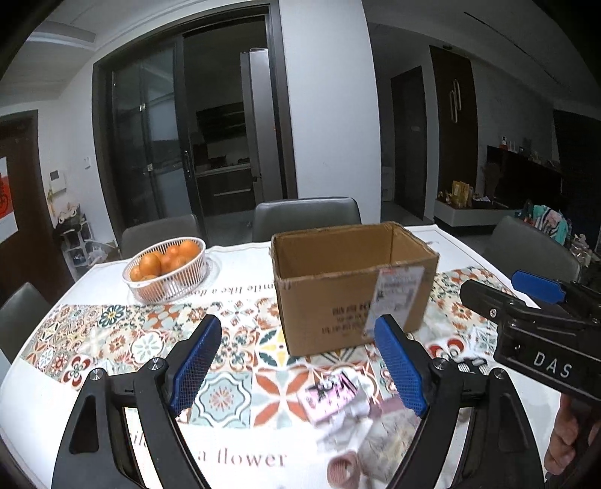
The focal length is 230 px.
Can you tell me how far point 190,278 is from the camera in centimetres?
51.3

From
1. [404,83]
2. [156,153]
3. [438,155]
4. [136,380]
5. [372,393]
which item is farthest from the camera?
[404,83]

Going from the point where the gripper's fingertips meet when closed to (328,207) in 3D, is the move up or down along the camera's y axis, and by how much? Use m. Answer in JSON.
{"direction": "up", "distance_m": 0.197}

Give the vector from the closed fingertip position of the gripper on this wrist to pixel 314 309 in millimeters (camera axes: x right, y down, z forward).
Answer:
(22, 33, 158)

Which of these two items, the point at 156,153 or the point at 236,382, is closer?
the point at 236,382

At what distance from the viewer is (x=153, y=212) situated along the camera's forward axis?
1.56 m

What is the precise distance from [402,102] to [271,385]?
3605 mm

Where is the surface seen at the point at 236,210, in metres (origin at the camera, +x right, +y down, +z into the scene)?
(-0.925, -0.676, 3.349)

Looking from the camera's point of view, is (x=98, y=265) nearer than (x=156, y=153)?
Yes

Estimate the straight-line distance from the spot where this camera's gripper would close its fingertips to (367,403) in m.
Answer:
0.21

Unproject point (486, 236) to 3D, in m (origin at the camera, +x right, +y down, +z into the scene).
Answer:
(2.260, -0.237, 2.080)

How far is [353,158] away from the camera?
1382mm

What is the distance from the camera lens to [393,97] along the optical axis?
2.71m

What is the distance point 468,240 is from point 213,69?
4.11 metres

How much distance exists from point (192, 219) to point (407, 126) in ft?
10.31

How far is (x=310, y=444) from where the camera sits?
8.27 inches

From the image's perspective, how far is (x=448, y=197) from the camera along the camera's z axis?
209.5 centimetres

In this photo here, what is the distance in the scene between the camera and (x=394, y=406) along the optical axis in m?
0.23

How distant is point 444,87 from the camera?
1.65 meters

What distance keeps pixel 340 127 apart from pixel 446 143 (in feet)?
5.33

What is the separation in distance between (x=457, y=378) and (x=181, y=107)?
1783mm

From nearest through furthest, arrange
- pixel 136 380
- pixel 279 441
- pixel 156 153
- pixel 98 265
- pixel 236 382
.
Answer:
pixel 136 380 < pixel 279 441 < pixel 236 382 < pixel 98 265 < pixel 156 153

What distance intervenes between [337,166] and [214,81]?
9.105ft

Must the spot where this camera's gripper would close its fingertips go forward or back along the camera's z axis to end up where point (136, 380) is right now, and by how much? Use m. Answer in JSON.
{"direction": "back", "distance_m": 0.069}

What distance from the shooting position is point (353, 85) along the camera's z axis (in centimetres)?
115.1

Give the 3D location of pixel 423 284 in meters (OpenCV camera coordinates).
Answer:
(0.180, 0.041, 0.296)

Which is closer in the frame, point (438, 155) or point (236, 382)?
point (236, 382)
